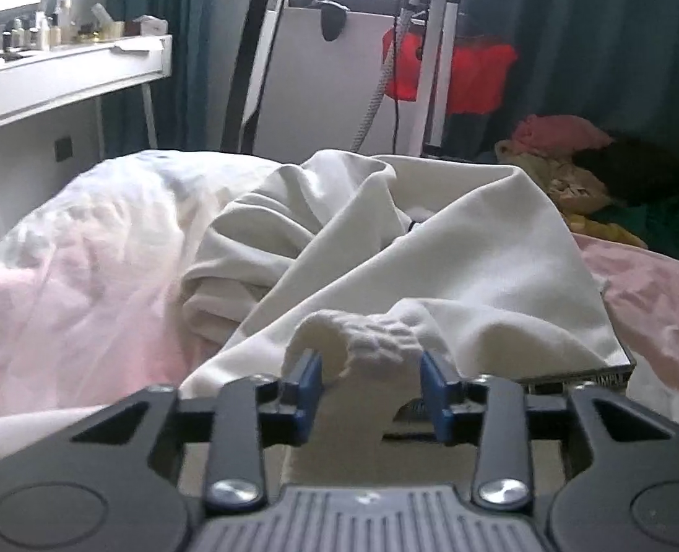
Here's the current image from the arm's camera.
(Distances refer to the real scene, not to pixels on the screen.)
Measure the spot at column 45, row 306 to the spot at column 4, row 85, straight line. 1.048 m
Is it the case that the spot at column 670, row 125 is closer to the camera than the cream sweatshirt at column 444, row 263? Yes or no? no
Find the depth of the bed at column 54, row 294. 0.313 m
Depth of the spot at column 112, row 110 from the viewer? 1.656 m
Camera-to-spot at column 46, row 232 range? 0.366 m
How far does the camera sit from the spot at column 60, row 228? 0.372 m
Is the spot at column 45, row 306 nearer to the point the photo was taken from than the spot at column 315, row 108? Yes or no? yes
